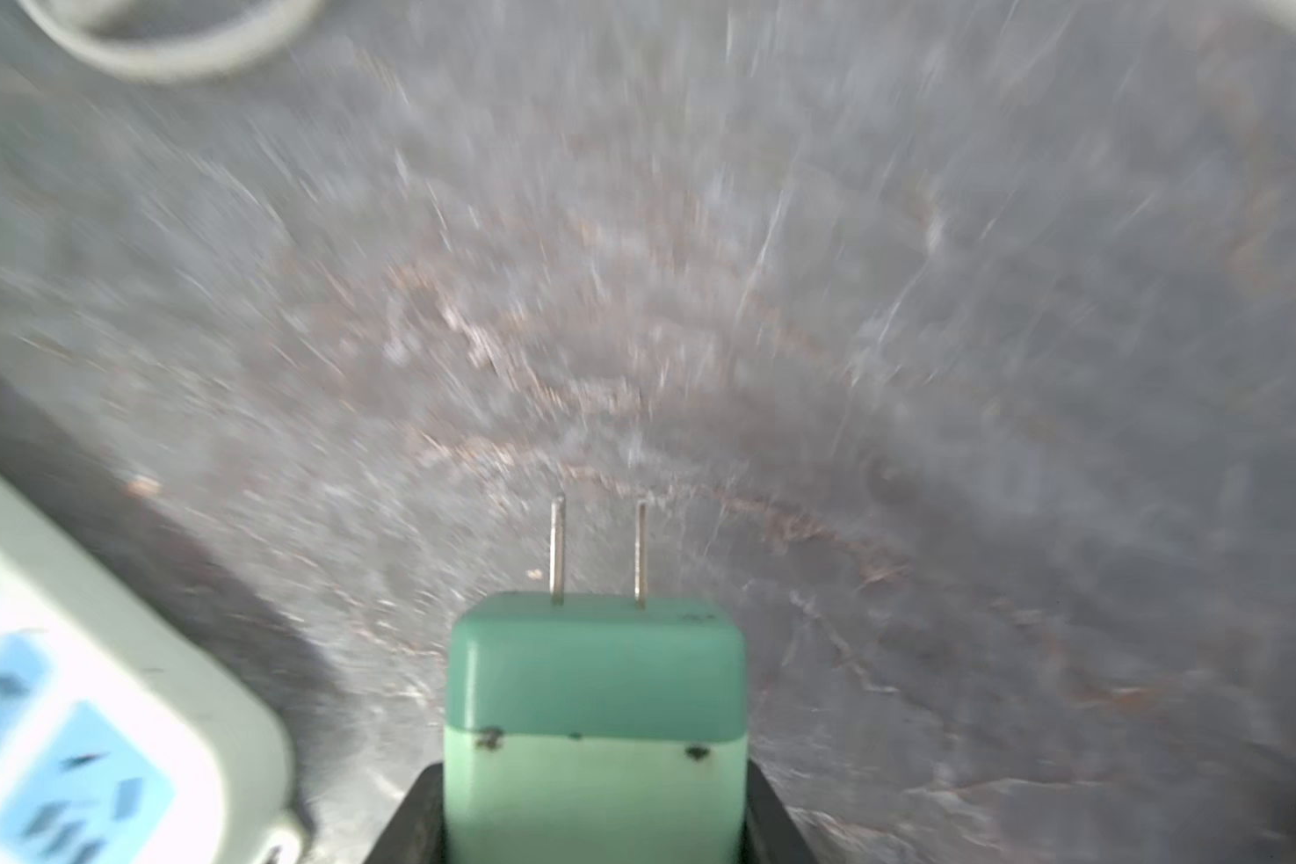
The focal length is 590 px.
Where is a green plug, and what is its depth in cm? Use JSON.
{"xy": [597, 687], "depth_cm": 7.7}
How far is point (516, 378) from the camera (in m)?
0.174
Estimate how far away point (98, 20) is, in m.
0.199
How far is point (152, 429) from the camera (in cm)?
17.7
